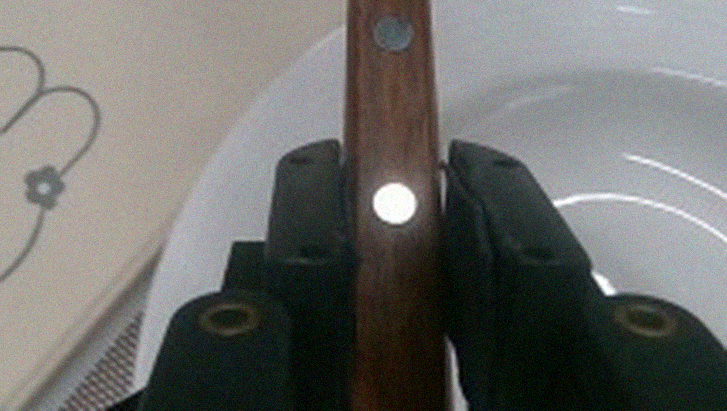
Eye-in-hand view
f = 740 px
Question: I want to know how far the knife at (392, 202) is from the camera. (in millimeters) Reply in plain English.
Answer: The range from the camera to the knife at (392, 202) is 96 millimeters.

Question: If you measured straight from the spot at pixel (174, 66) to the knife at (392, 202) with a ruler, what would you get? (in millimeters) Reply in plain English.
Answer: A straight line from the spot at pixel (174, 66) to the knife at (392, 202) would be 132 millimeters long.

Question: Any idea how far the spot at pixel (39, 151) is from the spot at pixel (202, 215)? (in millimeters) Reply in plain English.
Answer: From the spot at pixel (39, 151) to the spot at pixel (202, 215) it is 70 millimeters.

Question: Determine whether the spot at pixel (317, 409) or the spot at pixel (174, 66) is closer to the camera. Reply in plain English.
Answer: Between the spot at pixel (317, 409) and the spot at pixel (174, 66), the lens is nearest to the spot at pixel (317, 409).

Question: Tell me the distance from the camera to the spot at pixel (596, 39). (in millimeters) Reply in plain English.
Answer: The spot at pixel (596, 39) sits 180 millimeters from the camera.

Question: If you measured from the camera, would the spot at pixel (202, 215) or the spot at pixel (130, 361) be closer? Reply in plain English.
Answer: Between the spot at pixel (202, 215) and the spot at pixel (130, 361), the one that comes first in depth is the spot at pixel (202, 215).

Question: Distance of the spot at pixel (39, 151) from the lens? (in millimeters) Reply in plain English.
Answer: Along the camera's viewing axis, the spot at pixel (39, 151) is 201 millimeters out.

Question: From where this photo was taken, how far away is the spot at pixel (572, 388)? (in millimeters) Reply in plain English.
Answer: From the lens, the spot at pixel (572, 388) is about 74 millimeters away.

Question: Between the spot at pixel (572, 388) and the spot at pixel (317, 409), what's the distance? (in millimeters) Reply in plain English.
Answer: The Euclidean distance from the spot at pixel (572, 388) to the spot at pixel (317, 409) measures 26 millimeters.

